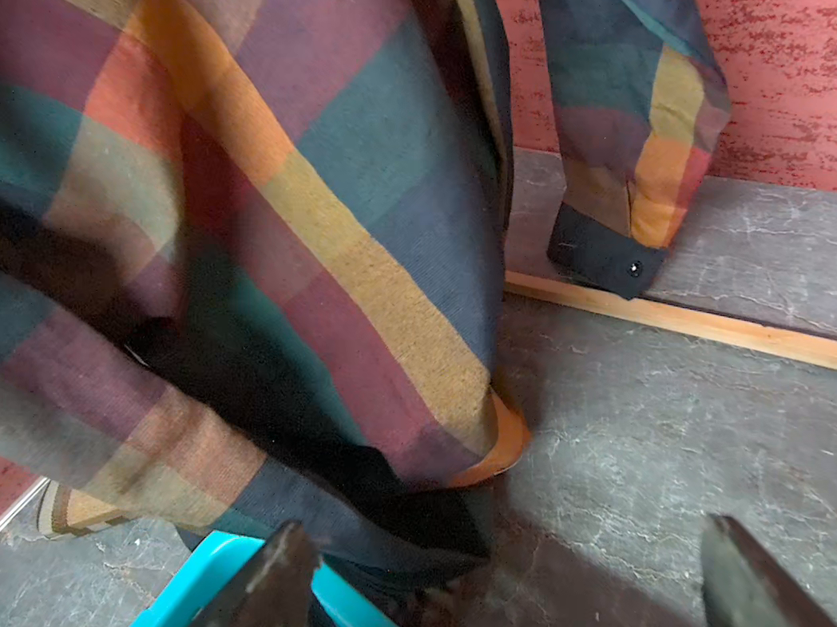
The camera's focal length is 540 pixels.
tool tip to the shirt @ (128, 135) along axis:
3.9 inches.
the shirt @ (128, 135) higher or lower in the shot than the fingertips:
Higher.
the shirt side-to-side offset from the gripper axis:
4.6 inches left.
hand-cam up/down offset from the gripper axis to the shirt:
1.7 inches up.
